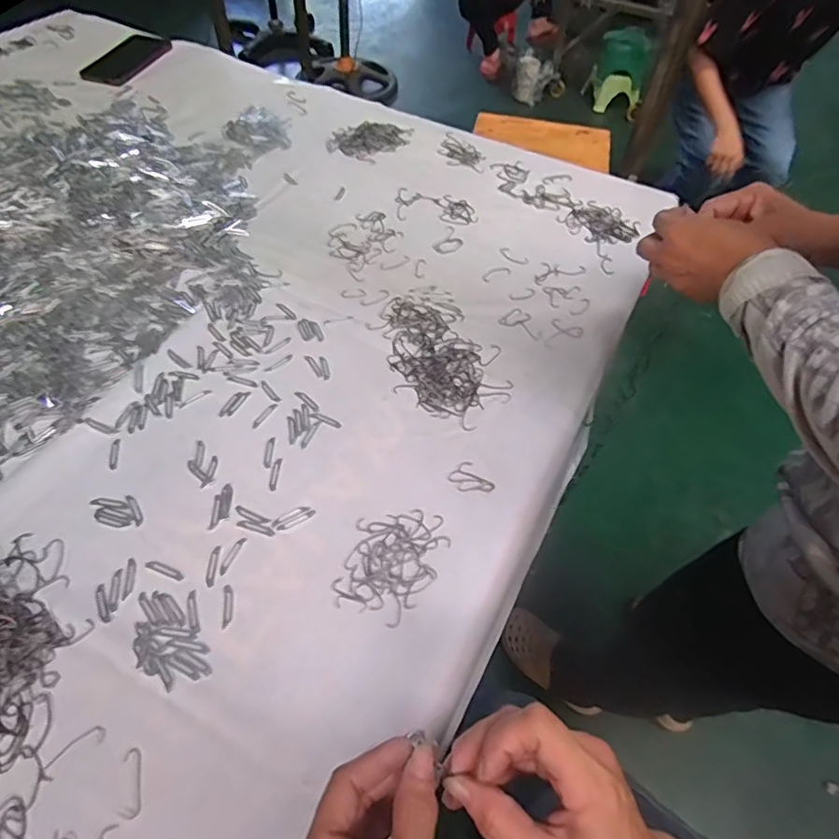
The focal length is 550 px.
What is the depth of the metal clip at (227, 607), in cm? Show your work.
Edge pixels: (228, 584), (226, 628)
Actual size across the line of sight ≈ 3.4 cm
Apparent size = √((228 - 226)² + (628 - 584)²) = 44 px
Depth = focal length · actual size / apparent size = 550 · 3.4 / 44 = 42.5 cm
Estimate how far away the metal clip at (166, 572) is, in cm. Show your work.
Edge pixels: (146, 562), (184, 578)
Actual size across the line of sight ≈ 3.3 cm
Apparent size = √((184 - 146)² + (578 - 562)²) = 41 px
Depth = focal length · actual size / apparent size = 550 · 3.3 / 41 = 44.3 cm
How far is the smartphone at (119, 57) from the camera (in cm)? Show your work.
Edge pixels: (80, 75), (171, 41)
Actual size across the line of sight ≈ 17.2 cm
Apparent size = √((171 - 80)² + (75 - 41)²) = 97 px
Depth = focal length · actual size / apparent size = 550 · 17.2 / 97 = 97.5 cm
